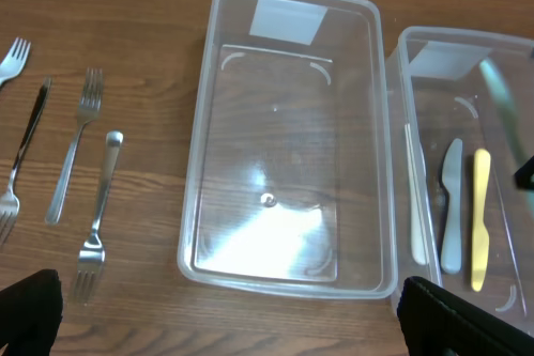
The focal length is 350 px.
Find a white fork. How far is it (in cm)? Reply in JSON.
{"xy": [11, 66], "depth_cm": 41.3}
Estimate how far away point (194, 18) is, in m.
0.47
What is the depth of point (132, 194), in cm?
38.3
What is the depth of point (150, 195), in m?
0.39
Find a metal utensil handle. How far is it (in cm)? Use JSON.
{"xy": [113, 140], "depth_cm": 40.1}
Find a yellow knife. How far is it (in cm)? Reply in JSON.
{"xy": [482, 157], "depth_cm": 43.3}
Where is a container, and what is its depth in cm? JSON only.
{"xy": [289, 231], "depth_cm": 39.0}
